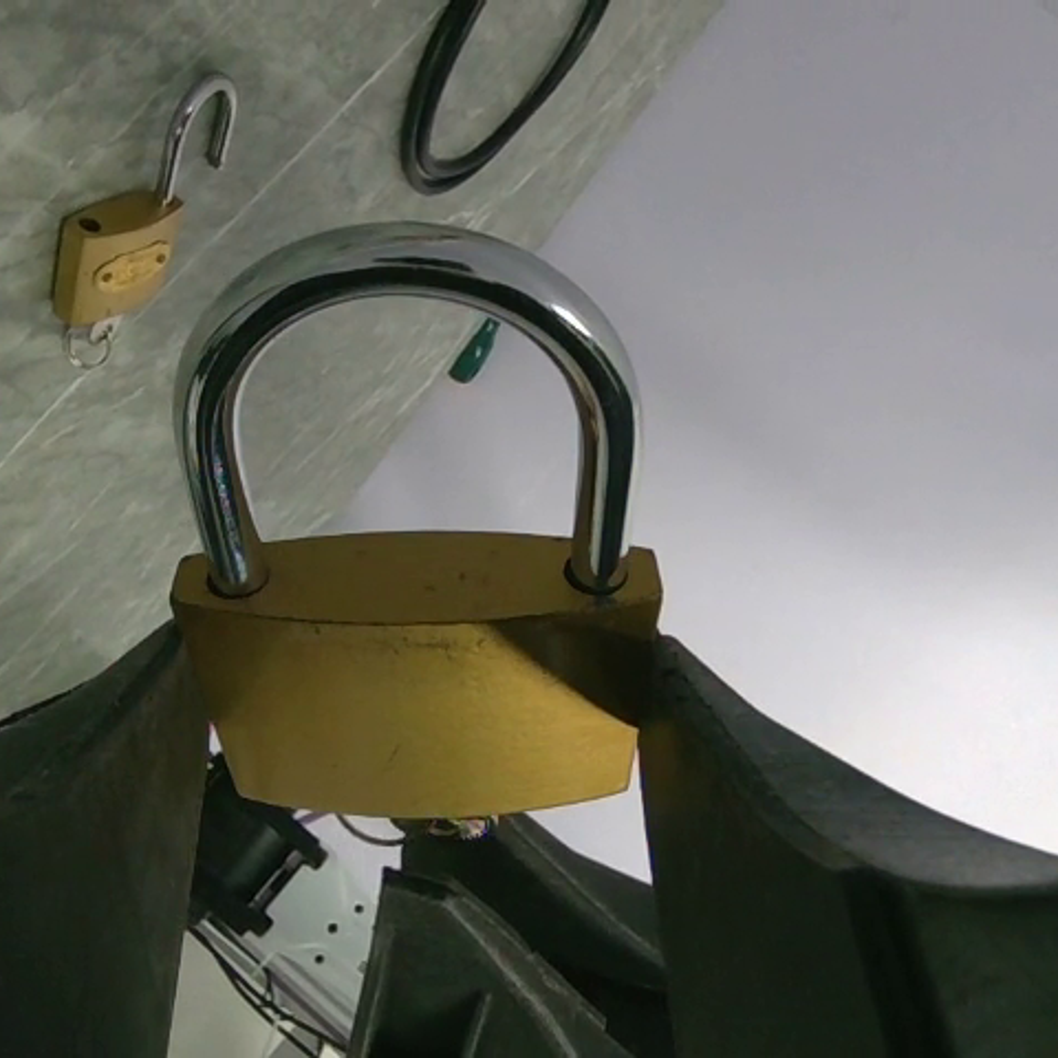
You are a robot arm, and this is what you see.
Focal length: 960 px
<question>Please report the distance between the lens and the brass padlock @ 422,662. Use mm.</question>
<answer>I'd say 126 mm.</answer>
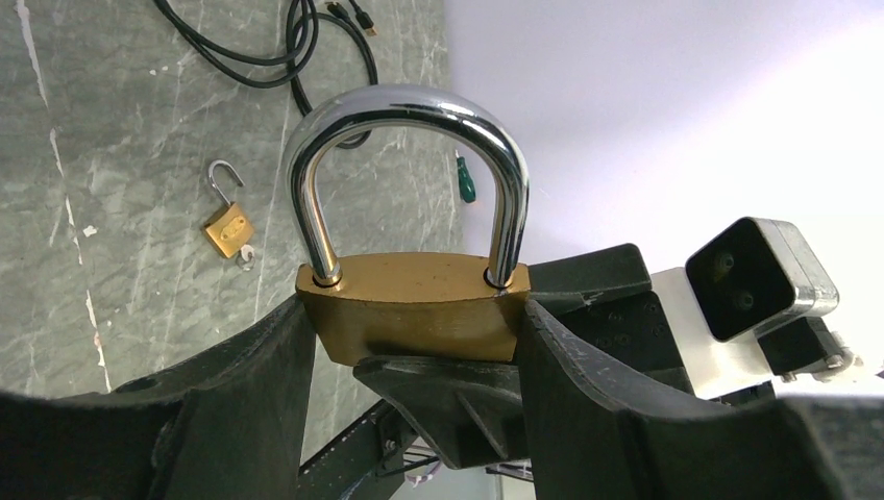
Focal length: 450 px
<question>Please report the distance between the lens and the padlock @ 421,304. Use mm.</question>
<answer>I'd say 120 mm.</answer>
